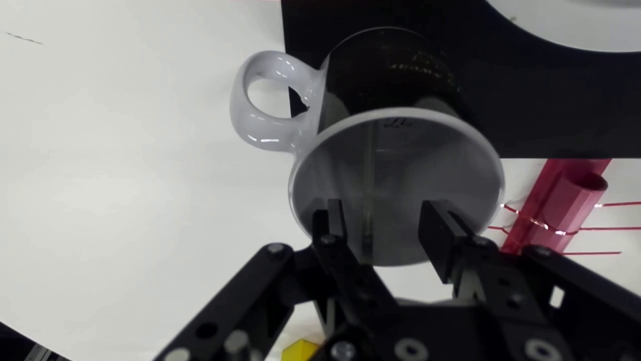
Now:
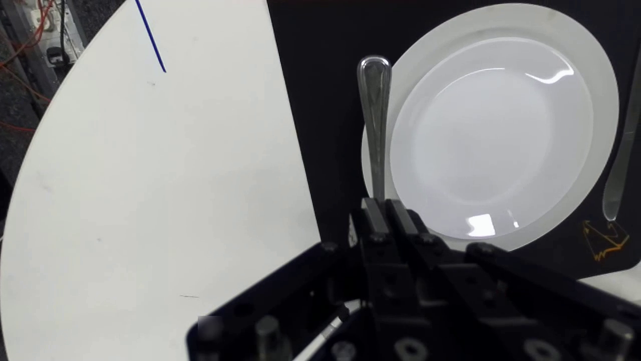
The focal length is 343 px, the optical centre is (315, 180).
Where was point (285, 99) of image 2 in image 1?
out of view
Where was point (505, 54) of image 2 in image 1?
out of view
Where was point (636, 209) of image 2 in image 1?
out of view
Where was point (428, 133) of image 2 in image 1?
out of view
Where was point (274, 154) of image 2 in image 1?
out of view
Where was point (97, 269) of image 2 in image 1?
out of view
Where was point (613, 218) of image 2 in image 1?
out of view
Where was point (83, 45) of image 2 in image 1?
out of view
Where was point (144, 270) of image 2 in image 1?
out of view
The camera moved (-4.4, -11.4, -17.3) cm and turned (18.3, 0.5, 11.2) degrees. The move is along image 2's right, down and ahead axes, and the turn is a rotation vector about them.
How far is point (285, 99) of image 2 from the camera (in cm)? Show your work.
In image 1: out of view, so can't triangulate
Depth: about 32.0 cm
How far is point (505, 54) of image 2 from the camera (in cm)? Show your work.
In image 1: out of view, so can't triangulate
Depth: about 30.0 cm
